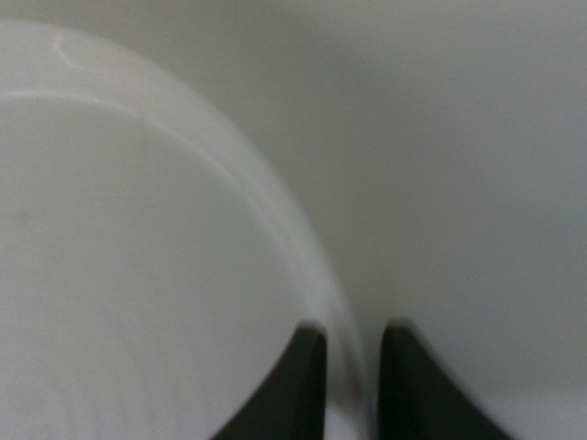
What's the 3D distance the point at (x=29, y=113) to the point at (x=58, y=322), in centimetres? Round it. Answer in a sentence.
It's about 5 centimetres.
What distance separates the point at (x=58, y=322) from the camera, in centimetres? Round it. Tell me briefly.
Roughly 13 centimetres.
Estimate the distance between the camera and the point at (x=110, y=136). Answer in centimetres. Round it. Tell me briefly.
Estimated at 13 centimetres.
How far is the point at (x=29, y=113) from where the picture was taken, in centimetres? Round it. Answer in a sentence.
It's 14 centimetres away.
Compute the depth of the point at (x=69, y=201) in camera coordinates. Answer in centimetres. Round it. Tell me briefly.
13 centimetres or so.
